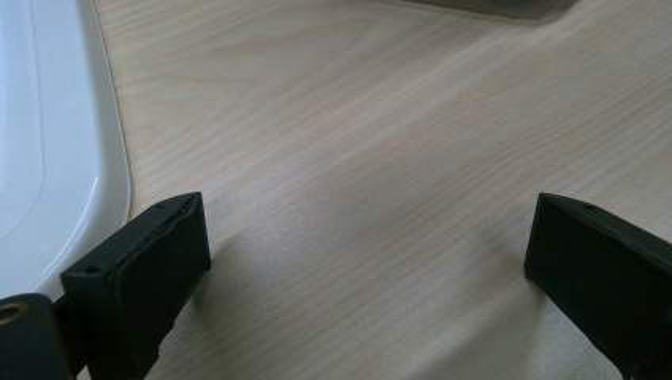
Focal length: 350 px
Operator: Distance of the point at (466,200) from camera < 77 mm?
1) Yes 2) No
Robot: 2
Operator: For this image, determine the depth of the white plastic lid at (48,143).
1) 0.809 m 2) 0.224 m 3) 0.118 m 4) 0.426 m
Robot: 3
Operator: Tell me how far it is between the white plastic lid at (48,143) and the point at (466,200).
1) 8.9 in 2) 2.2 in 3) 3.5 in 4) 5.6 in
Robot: 4
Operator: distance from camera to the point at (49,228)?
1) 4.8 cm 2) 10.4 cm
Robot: 2
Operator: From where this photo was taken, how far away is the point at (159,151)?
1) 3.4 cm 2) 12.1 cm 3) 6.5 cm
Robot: 2
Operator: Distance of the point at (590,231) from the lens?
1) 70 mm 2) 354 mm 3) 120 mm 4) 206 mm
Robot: 1
